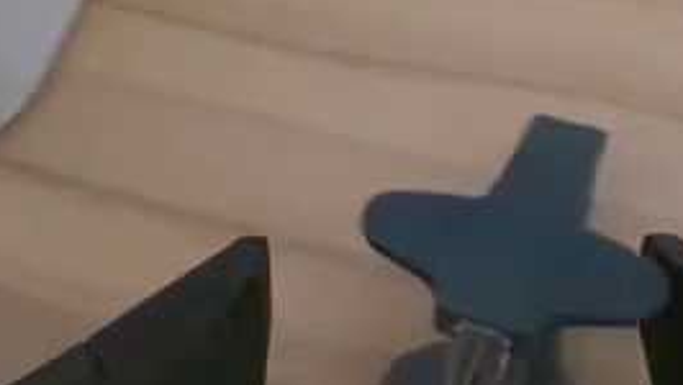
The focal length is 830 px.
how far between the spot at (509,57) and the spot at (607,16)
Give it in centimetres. It's about 2.0 cm.
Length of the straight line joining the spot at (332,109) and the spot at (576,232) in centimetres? That's roughly 7.1 cm.
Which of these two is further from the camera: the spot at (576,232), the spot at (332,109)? The spot at (332,109), I'd say.
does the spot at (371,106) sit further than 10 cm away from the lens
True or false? True.
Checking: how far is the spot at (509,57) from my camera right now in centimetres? Close to 15.6 cm.
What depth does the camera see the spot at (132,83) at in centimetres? 17.4 cm.
